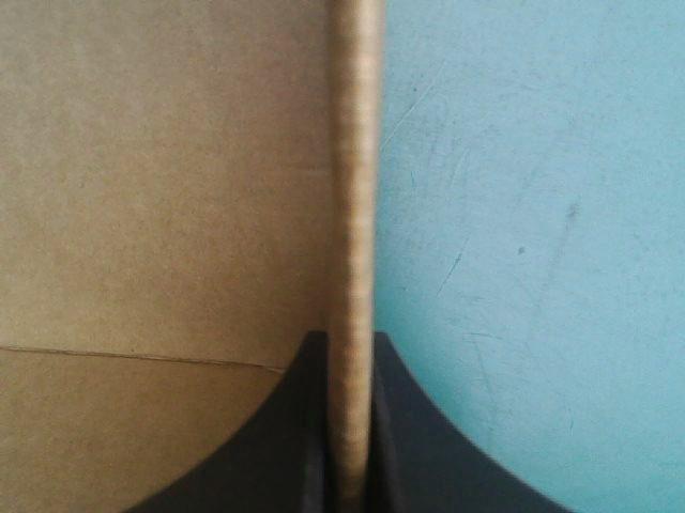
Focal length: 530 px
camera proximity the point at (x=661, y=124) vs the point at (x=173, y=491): point at (x=173, y=491)
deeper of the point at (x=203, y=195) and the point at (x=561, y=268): point at (x=561, y=268)
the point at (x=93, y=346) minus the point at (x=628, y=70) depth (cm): -14.0
